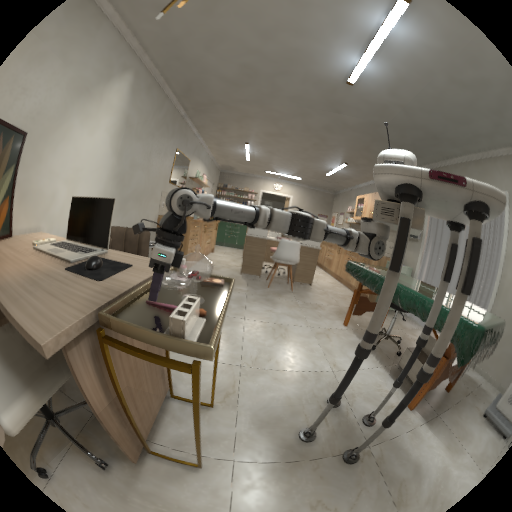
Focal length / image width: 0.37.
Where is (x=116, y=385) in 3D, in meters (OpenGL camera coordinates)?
(-0.360, -0.334, -0.321)

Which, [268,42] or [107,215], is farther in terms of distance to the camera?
[268,42]

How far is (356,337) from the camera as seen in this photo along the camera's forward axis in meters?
1.79

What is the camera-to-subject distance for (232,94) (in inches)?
73.91

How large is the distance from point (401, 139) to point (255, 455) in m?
3.57

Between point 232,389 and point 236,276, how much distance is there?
243.3 cm

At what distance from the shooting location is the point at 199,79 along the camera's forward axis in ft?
5.06

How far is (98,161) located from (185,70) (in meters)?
1.42

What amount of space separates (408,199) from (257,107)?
2.62 m

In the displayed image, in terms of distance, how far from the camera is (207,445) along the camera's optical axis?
0.56 metres

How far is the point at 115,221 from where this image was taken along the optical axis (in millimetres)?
1668

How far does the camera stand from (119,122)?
1216 mm

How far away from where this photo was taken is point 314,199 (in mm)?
6487

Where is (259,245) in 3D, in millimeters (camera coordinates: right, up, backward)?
(62, 187, -3410)

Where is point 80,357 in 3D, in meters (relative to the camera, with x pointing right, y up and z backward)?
(-0.381, -0.220, -0.249)

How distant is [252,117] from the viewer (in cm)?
247.1

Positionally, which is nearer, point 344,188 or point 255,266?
point 255,266

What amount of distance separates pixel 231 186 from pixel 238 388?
633.8 centimetres

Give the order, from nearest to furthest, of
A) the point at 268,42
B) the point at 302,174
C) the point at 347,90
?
the point at 268,42, the point at 347,90, the point at 302,174

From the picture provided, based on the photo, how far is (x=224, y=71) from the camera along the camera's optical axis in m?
1.40

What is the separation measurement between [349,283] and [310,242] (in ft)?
4.52

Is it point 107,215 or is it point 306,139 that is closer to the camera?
point 107,215

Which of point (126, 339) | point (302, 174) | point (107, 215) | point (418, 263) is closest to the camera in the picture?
point (126, 339)
